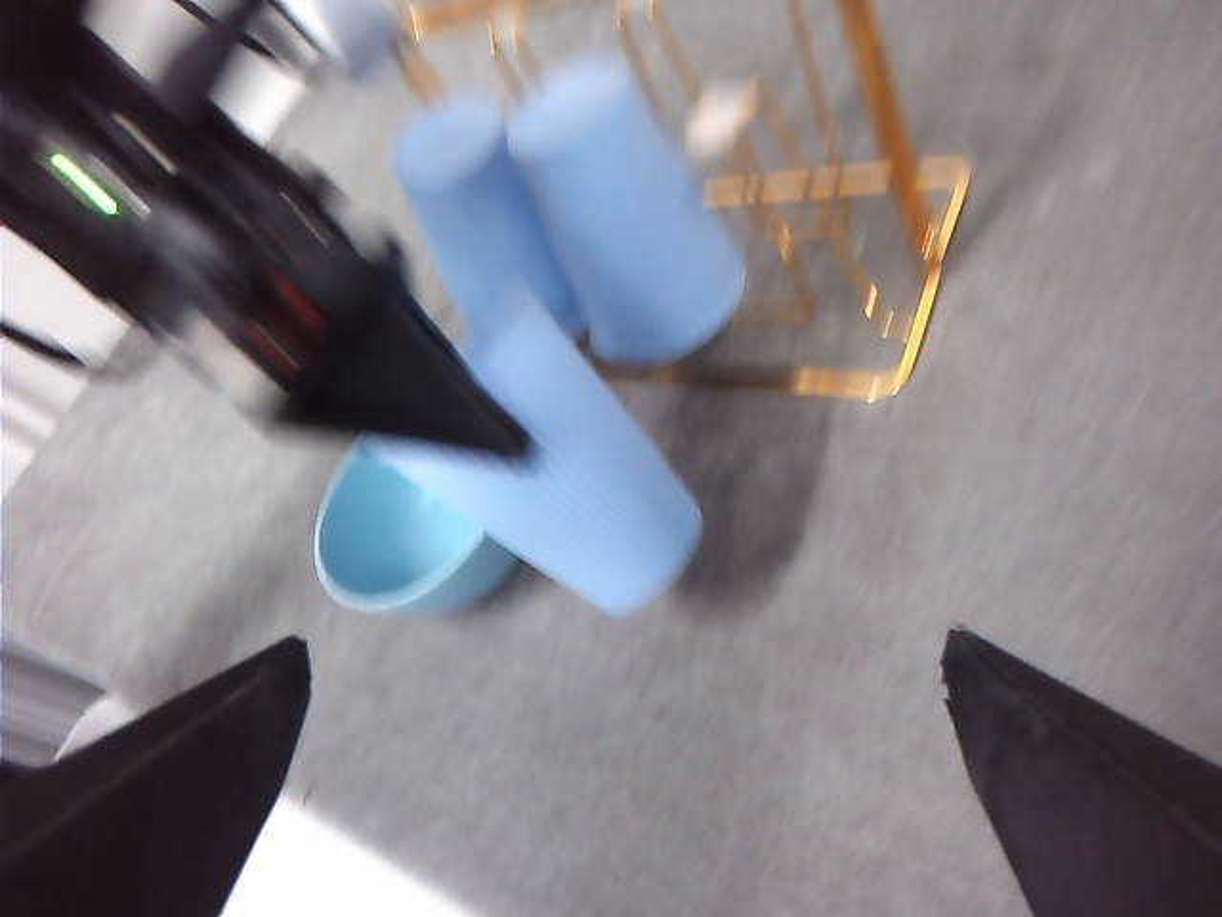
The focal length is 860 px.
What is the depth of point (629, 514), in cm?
28.4
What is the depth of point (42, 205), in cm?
19.2
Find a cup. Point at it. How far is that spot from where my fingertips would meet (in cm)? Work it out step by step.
Where the fingertips would meet: pixel (633, 662), depth ≈ 12.3 cm
Cup: pixel (655, 268), depth ≈ 37.1 cm
Forward = object depth - fingertip depth = 37.1 - 12.3 = 24.8 cm
Right of the fingertips ≈ 1.2 cm
Down from the fingertips ≈ -11.1 cm
Straight-line distance = √(forward² + right² + down²) = √(24.8² + 1.2² + (-11.1)²) = 27.2 cm
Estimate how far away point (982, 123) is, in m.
0.435
